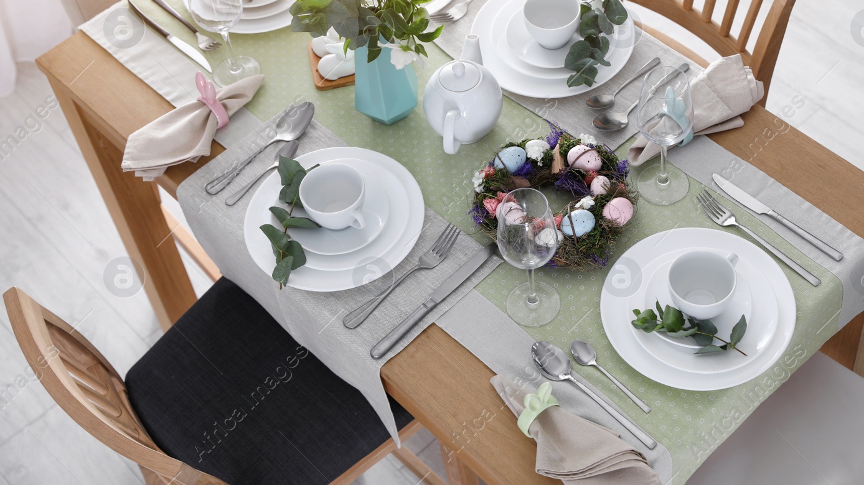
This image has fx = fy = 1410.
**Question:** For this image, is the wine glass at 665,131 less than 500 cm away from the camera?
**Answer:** Yes.

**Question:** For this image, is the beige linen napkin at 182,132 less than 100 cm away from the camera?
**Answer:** No.

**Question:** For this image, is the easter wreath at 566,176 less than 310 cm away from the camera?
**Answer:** Yes.

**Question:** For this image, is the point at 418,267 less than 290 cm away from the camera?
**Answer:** Yes.

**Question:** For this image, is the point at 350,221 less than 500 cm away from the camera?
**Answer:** Yes.

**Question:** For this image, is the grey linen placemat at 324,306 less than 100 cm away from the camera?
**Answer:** No.

